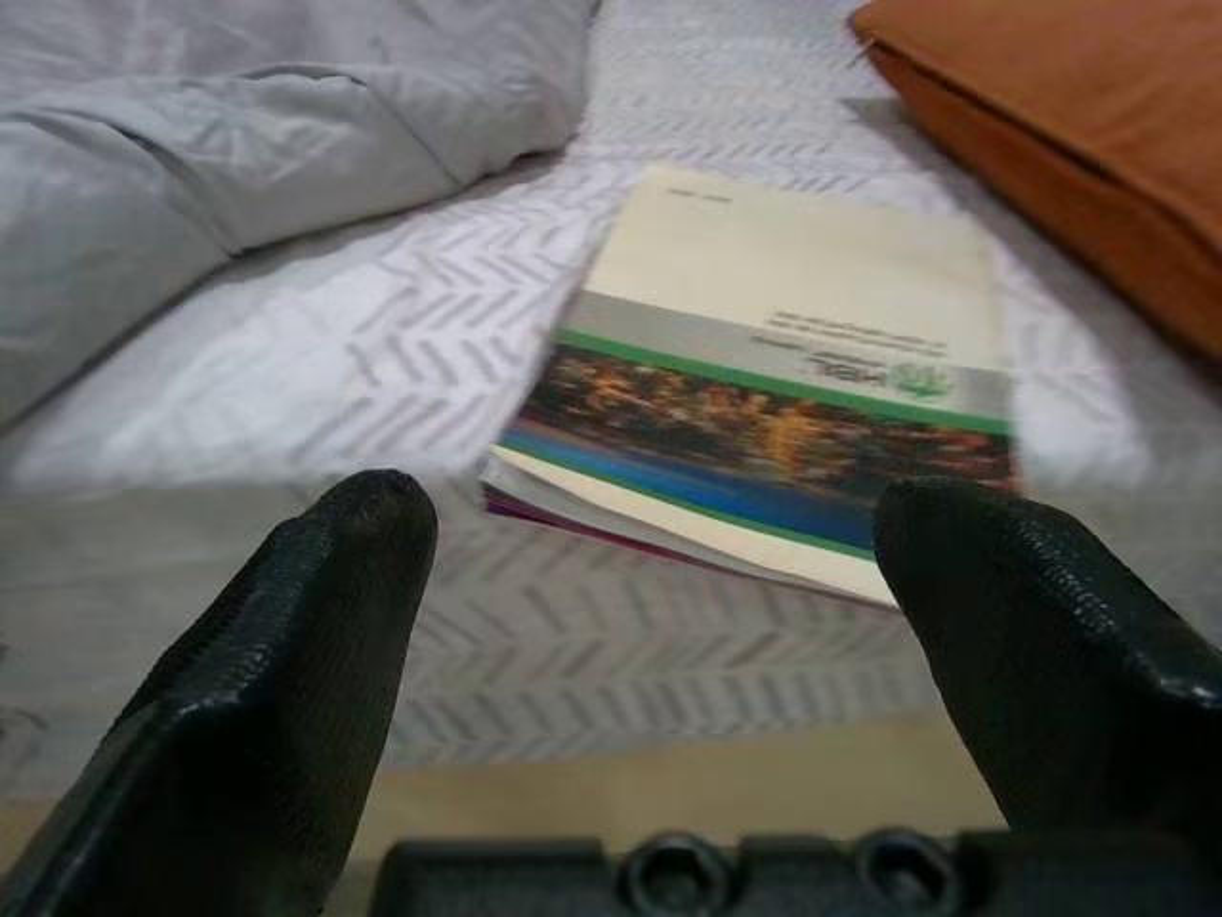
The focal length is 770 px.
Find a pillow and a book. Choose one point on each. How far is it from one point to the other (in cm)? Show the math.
Pillow: at (1079, 104), depth ≈ 38.3 cm
Book: at (770, 354), depth ≈ 34.8 cm
Gap in the image plane ≈ 20.7 cm
Depth gap = 38.3 - 34.8 = 3.5 cm
Distance = √(gap in the image plane² + depth gap²) = √(20.7² + 3.5²) = 21.0 cm
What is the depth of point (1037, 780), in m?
0.071
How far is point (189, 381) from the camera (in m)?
0.315
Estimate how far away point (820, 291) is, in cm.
38.6
